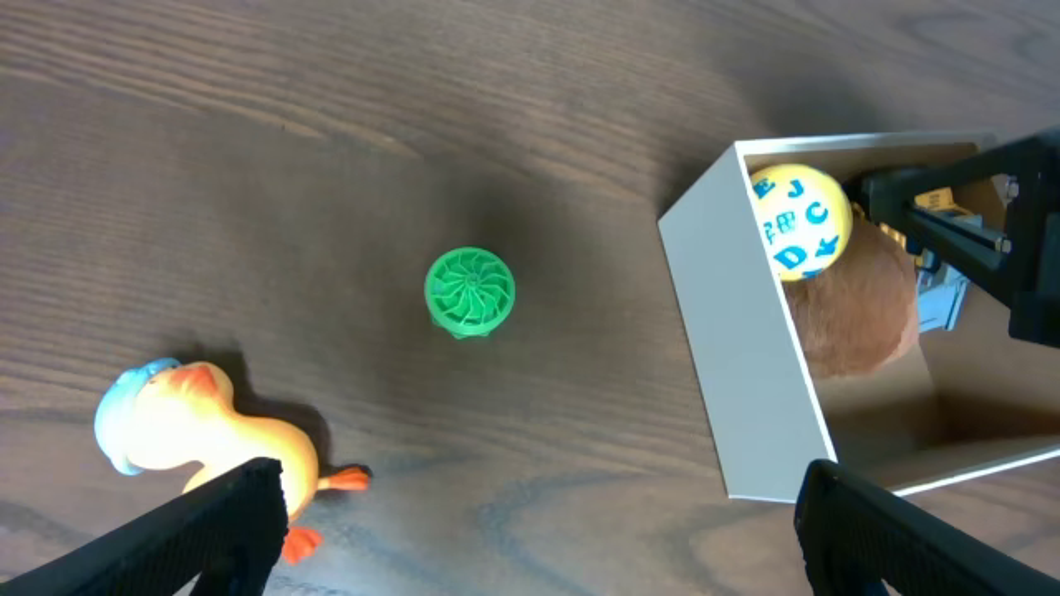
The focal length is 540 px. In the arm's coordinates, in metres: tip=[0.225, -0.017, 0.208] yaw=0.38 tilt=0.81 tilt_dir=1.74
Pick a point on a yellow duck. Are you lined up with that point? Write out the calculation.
Yellow duck: at (171, 422)
Where the gripper would land, going straight down: (447, 482)
Gap right in the picture ~ -0.129 m
Gap up in the picture ~ 0.025 m
Picture right, in the arm's axes = (cos(yaw), sin(yaw)) = (cos(0.38), sin(0.38)) = (0.929, 0.371)
Picture up, in the arm's axes = (-sin(yaw), cos(yaw)) = (-0.371, 0.929)
Move = gap right * picture right + gap up * picture up = -0.129 * (0.929, 0.371) + 0.025 * (-0.371, 0.929) = (-0.129, -0.025) m
New position = tip + move = (0.225, -0.017) + (-0.129, -0.025) = (0.096, -0.042) m
Length of the move = sqrt((-0.129)**2 + (-0.025)**2) = 0.131 m
Lined up (within 0.02 m)? 0.131 >= 0.02, so no
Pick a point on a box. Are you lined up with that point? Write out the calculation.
Box: at (948, 419)
Where the gripper would land, going straight down: (447, 482)
Gap right in the picture ~ 0.344 m
Gap up in the picture ~ 0.045 m
Picture right, in the arm's axes = (cos(yaw), sin(yaw)) = (cos(0.38), sin(0.38)) = (0.929, 0.371)
Picture up, in the arm's axes = (-sin(yaw), cos(yaw)) = (-0.371, 0.929)
Move = gap right * picture right + gap up * picture up = 0.344 * (0.929, 0.371) + 0.045 * (-0.371, 0.929) = (0.303, 0.169) m
New position = tip + move = (0.225, -0.017) + (0.303, 0.169) = (0.528, 0.152) m
Length of the move = sqrt(0.303**2 + 0.169**2) = 0.347 m
Lined up (within 0.02 m)? 0.347 >= 0.02, so no
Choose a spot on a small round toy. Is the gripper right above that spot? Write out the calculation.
Small round toy: at (800, 199)
Where the gripper would land, going straight down: (447, 482)
Gap right in the picture ~ 0.171 m
Gap up in the picture ~ 0.145 m
Picture right, in the arm's axes = (cos(yaw), sin(yaw)) = (cos(0.38), sin(0.38)) = (0.929, 0.371)
Picture up, in the arm's axes = (-sin(yaw), cos(yaw)) = (-0.371, 0.929)
Move = gap right * picture right + gap up * picture up = 0.171 * (0.929, 0.371) + 0.145 * (-0.371, 0.929) = (0.105, 0.198) m
New position = tip + move = (0.225, -0.017) + (0.105, 0.198) = (0.330, 0.181) m
Length of the move = sqrt(0.105**2 + 0.198**2) = 0.224 m
Lined up (within 0.02 m)? 0.224 >= 0.02, so no
